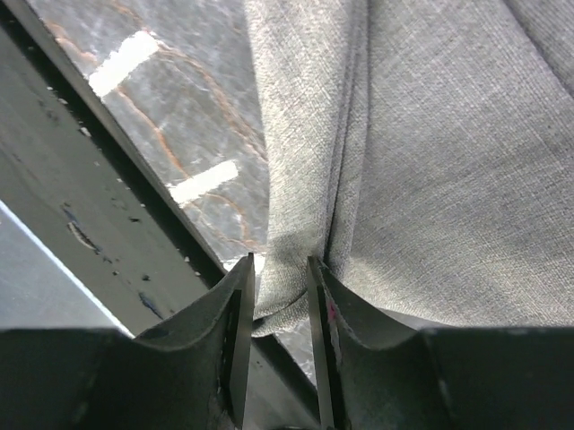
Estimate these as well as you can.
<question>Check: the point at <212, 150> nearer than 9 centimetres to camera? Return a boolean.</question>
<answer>False</answer>
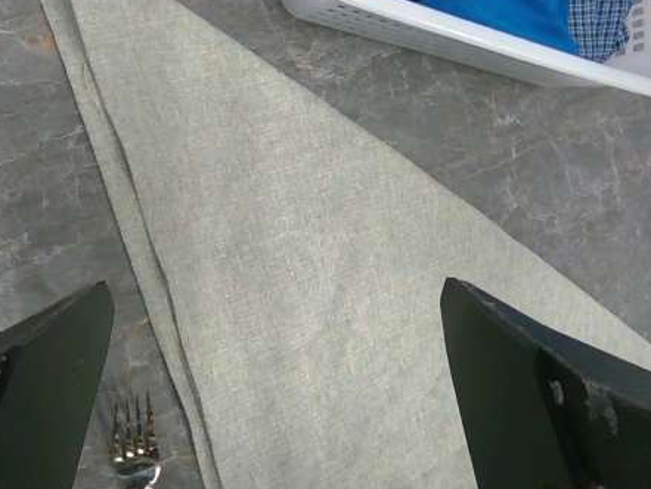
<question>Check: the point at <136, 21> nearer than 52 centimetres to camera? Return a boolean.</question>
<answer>True</answer>
